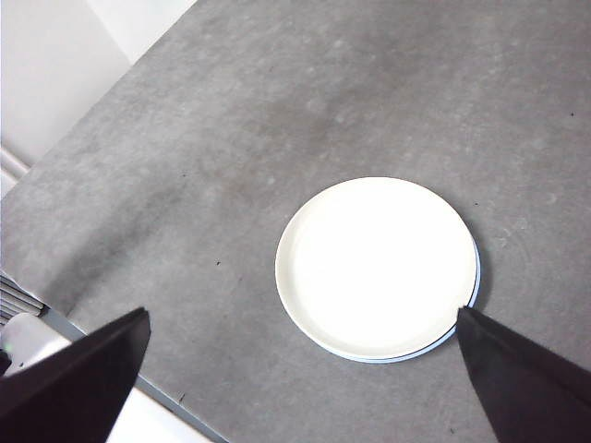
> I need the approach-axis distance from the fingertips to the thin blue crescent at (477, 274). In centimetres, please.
25.4
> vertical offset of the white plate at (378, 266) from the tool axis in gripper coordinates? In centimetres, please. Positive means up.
-13.7
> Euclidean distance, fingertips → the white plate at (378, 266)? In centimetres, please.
33.6
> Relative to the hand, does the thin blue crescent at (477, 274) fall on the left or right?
right
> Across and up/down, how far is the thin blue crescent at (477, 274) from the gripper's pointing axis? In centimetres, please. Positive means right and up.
16.9, -12.4
